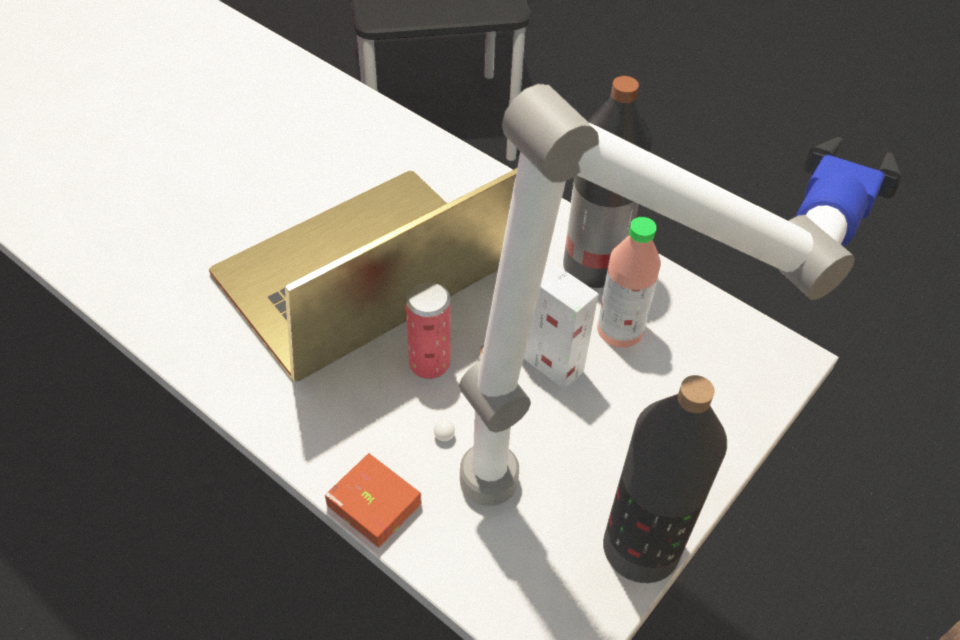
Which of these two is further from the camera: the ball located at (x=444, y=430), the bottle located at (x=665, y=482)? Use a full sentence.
Of the ball located at (x=444, y=430) and the bottle located at (x=665, y=482), the camera is farther from the ball.
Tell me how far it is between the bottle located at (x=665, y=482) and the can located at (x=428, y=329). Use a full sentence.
distance from the bottle located at (x=665, y=482) to the can located at (x=428, y=329) is roughly 0.369 meters
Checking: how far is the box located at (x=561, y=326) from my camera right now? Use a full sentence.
From where the picture was taken, the box located at (x=561, y=326) is about 1.134 meters away.
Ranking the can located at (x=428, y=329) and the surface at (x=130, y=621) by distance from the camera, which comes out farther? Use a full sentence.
Seen from the camera, of the can located at (x=428, y=329) and the surface at (x=130, y=621) the further one is the surface at (x=130, y=621).
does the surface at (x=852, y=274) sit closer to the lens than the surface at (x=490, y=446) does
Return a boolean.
False
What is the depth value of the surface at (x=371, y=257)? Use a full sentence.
In camera coordinates, the surface at (x=371, y=257) has a depth of 1.077 meters.
